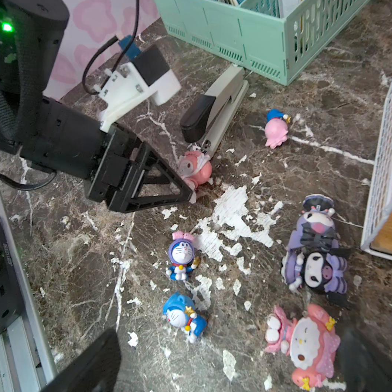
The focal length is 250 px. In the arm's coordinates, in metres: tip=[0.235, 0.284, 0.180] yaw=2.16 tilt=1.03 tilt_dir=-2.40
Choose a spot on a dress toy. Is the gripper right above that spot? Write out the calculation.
Dress toy: pixel (302, 344)
Where the gripper would land: (271, 355)
Offset right in the image ≈ 0.028 m
Offset up in the image ≈ 0.006 m
Image right, in the arm's axes = (cos(yaw), sin(yaw)) = (cos(2.16), sin(2.16)) = (-0.556, 0.831)
Image up, in the arm's axes = (-sin(yaw), cos(yaw)) = (-0.831, -0.556)
Move = offset right · image right + offset up · image up = 0.028 · (-0.556, 0.831) + 0.006 · (-0.831, -0.556) = (-0.021, 0.020) m
New position = tip + move = (0.235, 0.284) + (-0.021, 0.020) = (0.214, 0.304) m
Distance to move = √((-0.021)² + 0.020²) = 0.029 m
Lined up (within 0.02 m)? 0.029 ≥ 0.02, so no
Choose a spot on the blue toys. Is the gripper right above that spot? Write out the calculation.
Blue toys: pixel (182, 253)
Where the gripper would land: (271, 355)
Offset right in the image ≈ -0.089 m
Offset up in the image ≈ 0.090 m
Image right, in the arm's axes = (cos(yaw), sin(yaw)) = (cos(2.16), sin(2.16)) = (-0.556, 0.831)
Image up, in the arm's axes = (-sin(yaw), cos(yaw)) = (-0.831, -0.556)
Move = offset right · image right + offset up · image up = -0.089 · (-0.556, 0.831) + 0.090 · (-0.831, -0.556) = (-0.025, -0.124) m
New position = tip + move = (0.235, 0.284) + (-0.025, -0.124) = (0.210, 0.160) m
Distance to move = √((-0.025)² + (-0.124)²) = 0.126 m
Lined up (within 0.02 m)? 0.126 ≥ 0.02, so no
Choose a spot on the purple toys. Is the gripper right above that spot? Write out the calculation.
Purple toys: pixel (314, 248)
Where the gripper would land: (271, 355)
Offset right in the image ≈ 0.049 m
Offset up in the image ≈ 0.084 m
Image right, in the arm's axes = (cos(yaw), sin(yaw)) = (cos(2.16), sin(2.16)) = (-0.556, 0.831)
Image up, in the arm's axes = (-sin(yaw), cos(yaw)) = (-0.831, -0.556)
Move = offset right · image right + offset up · image up = 0.049 · (-0.556, 0.831) + 0.084 · (-0.831, -0.556) = (-0.097, -0.006) m
New position = tip + move = (0.235, 0.284) + (-0.097, -0.006) = (0.138, 0.278) m
Distance to move = √((-0.097)² + (-0.006)²) = 0.097 m
Lined up (within 0.02 m)? 0.097 ≥ 0.02, so no
